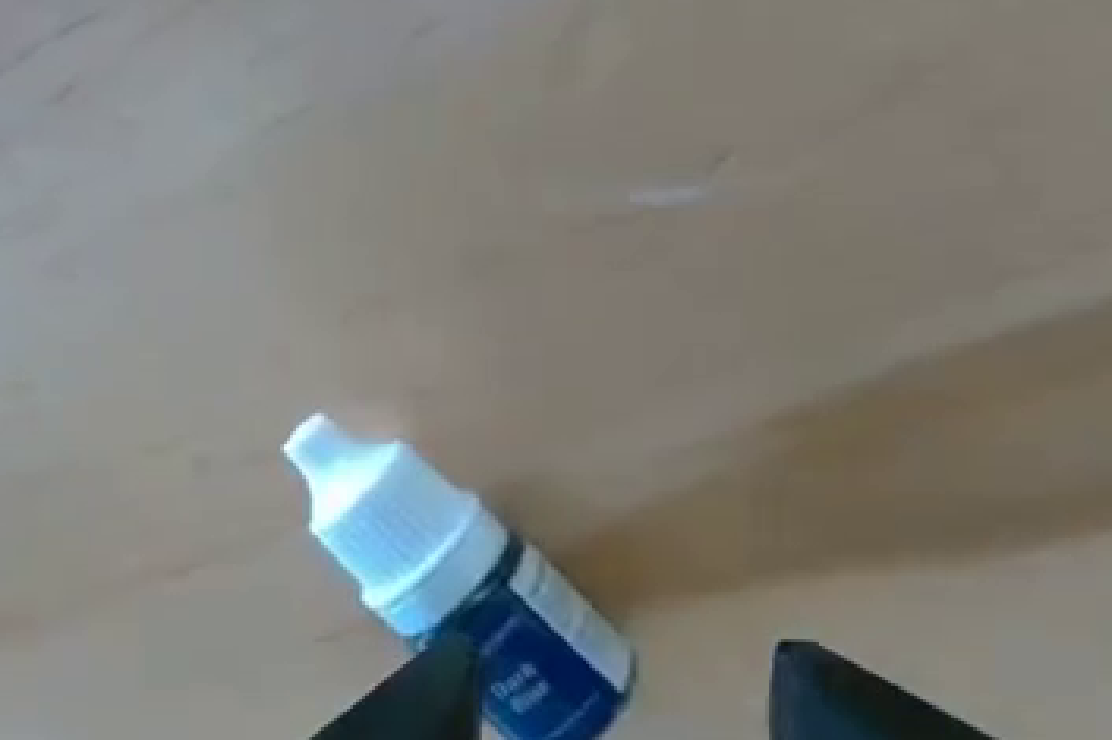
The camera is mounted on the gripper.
### The white cap @ (404, 527) narrower than 3 cm? True or false?
true

### Considering the gripper fingers open to 3.5 cm, is the white-capped bottle narrow enough to fit between them? True or false?
true

